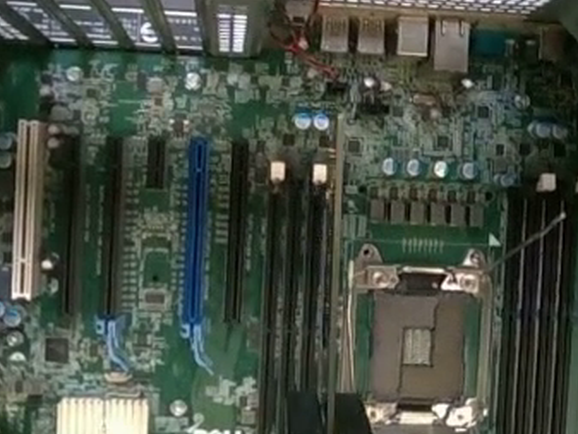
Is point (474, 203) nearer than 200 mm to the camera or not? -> no
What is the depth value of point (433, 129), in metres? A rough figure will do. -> 0.35 m from the camera.
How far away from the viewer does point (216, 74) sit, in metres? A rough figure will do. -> Depth: 0.34 m.
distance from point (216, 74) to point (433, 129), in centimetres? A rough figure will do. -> Just about 11 cm.
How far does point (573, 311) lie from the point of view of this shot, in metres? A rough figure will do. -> The camera is 0.36 m from point (573, 311).
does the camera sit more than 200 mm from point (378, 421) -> yes
